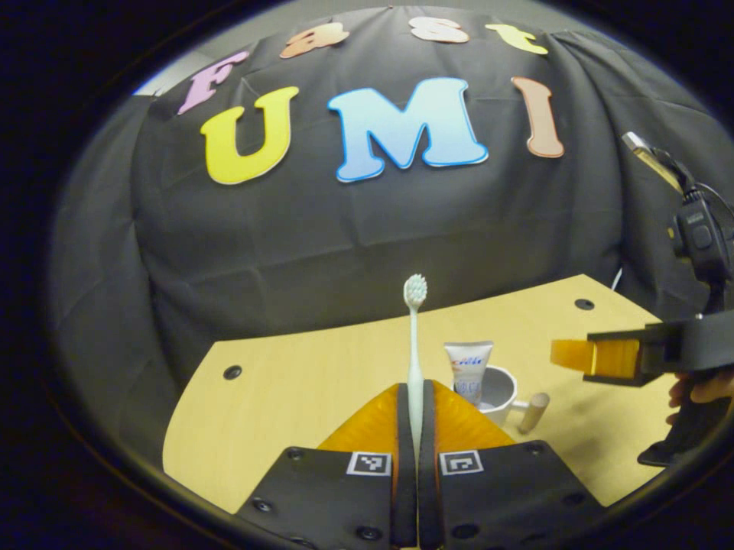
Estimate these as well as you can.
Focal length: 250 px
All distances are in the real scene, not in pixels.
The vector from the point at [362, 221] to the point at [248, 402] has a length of 56cm.
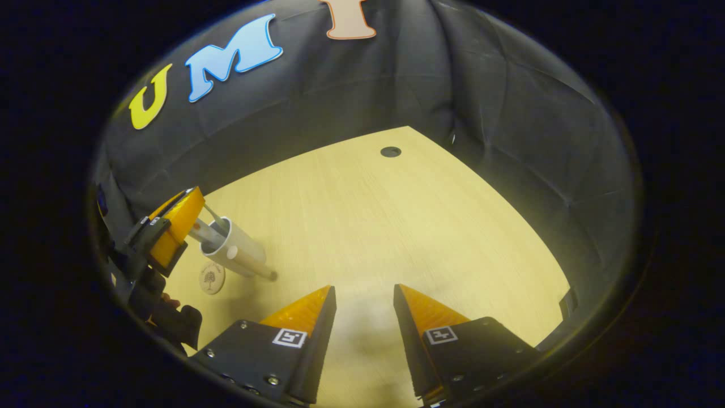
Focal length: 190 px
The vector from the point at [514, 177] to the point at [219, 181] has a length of 98cm.
